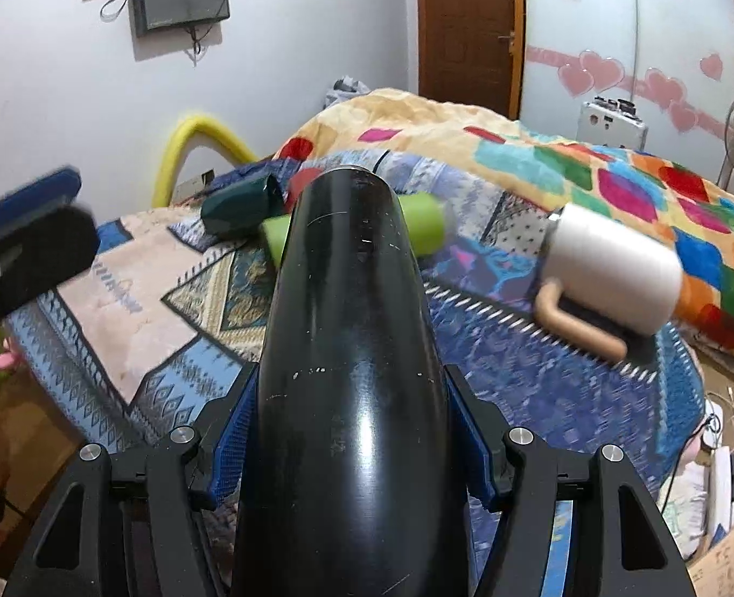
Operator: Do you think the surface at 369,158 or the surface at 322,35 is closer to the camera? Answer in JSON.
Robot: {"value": "surface at 369,158"}
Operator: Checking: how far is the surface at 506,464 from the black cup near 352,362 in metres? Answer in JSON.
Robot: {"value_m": 0.047}
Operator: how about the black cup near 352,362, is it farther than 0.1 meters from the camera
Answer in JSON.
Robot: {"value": false}
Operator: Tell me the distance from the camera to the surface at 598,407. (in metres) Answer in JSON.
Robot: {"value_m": 0.193}
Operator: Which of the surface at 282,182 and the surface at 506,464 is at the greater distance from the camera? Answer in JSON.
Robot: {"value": "surface at 282,182"}
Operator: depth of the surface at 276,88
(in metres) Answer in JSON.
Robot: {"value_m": 1.376}
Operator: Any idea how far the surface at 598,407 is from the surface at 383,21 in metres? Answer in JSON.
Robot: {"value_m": 2.646}
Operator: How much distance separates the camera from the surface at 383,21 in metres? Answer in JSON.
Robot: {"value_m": 1.813}
